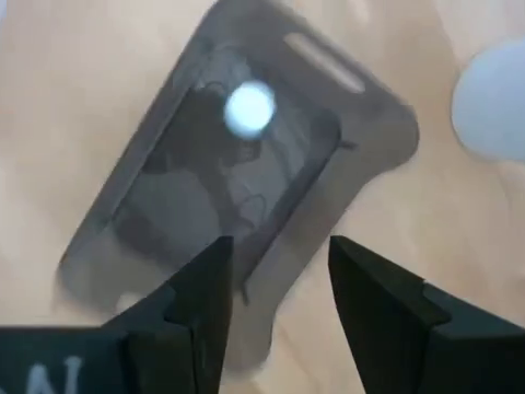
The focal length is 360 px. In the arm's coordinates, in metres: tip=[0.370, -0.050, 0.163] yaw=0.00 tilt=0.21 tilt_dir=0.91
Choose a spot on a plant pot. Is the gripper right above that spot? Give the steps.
Plant pot: pixel (521, 93)
Spot straight below the gripper: (227, 177)
Error right in the image ≈ 0.206 m
Error up in the image ≈ 0.064 m
Image right, in the arm's axes = (cos(yaw), sin(yaw)) = (cos(0.00), sin(0.00)) = (1.000, 0.000)
Image up, in the arm's axes = (-sin(yaw), cos(yaw)) = (0.000, 1.000)
Move = error right · image right + error up · image up = 0.206 · (1.000, 0.000) + 0.064 · (0.000, 1.000) = (0.206, 0.064) m
Goal = tip + move = (0.370, -0.050) + (0.206, 0.064) = (0.576, 0.014) m
Distance to move = √(0.206² + 0.064²) = 0.216 m
Lined up (within 0.02 m)? 0.216 ≥ 0.02, so no
